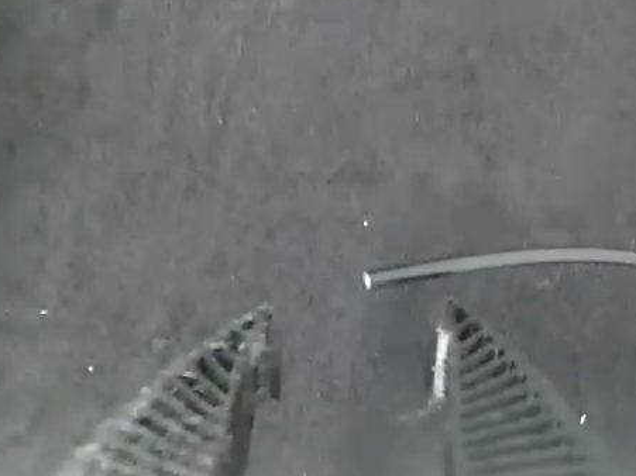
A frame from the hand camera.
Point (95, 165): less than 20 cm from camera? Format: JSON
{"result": true}
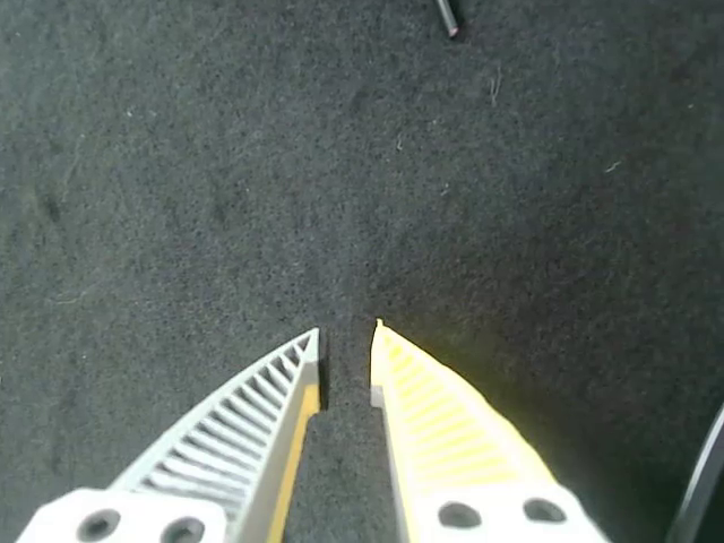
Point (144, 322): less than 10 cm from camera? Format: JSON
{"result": false}
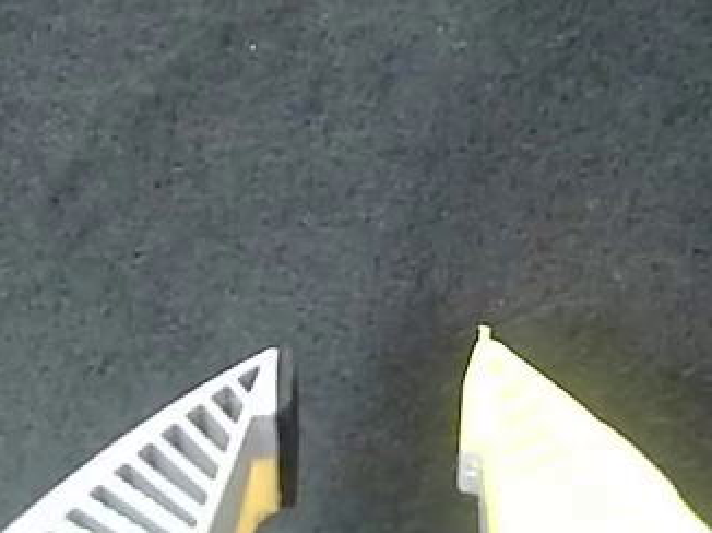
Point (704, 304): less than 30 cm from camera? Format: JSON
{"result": true}
